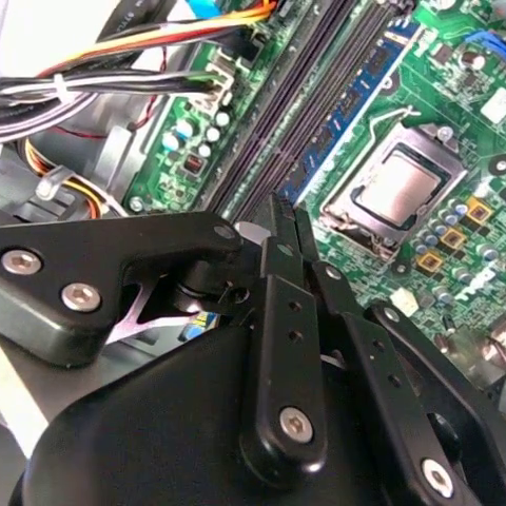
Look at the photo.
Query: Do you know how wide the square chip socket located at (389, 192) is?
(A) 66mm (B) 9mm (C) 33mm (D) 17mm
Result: A
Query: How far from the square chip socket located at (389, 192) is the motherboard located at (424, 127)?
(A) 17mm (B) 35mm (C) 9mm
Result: B
